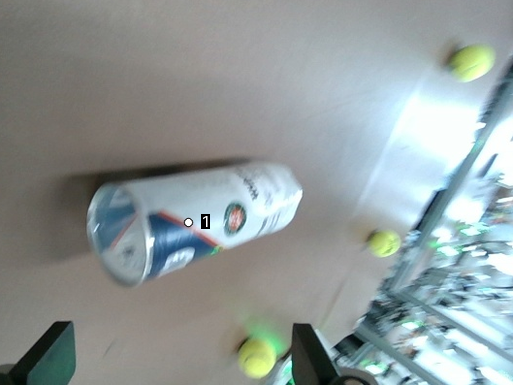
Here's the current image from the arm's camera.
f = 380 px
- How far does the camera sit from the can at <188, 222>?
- 28.3 centimetres.
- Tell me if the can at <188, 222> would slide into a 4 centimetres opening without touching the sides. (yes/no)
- No.
